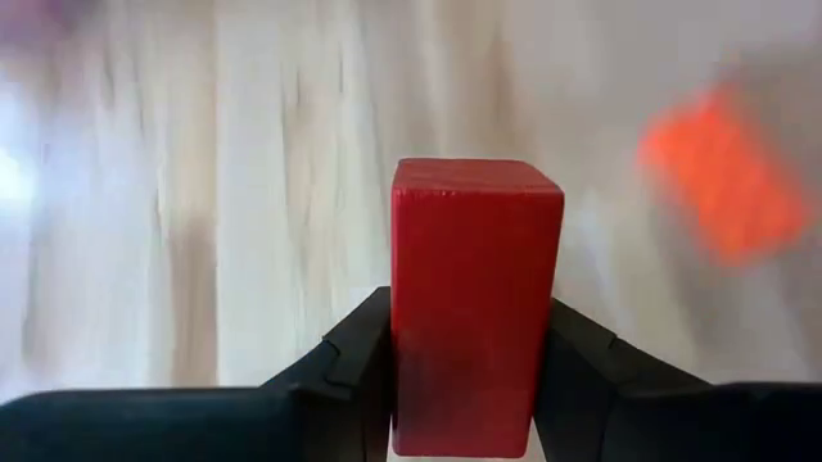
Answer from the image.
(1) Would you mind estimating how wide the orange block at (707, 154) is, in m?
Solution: Close to 0.04 metres.
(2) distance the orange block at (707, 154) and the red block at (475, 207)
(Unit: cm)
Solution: 17 centimetres or so.
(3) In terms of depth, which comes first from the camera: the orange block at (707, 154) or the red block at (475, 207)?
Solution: The red block.
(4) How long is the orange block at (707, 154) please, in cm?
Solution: Roughly 7 centimetres.
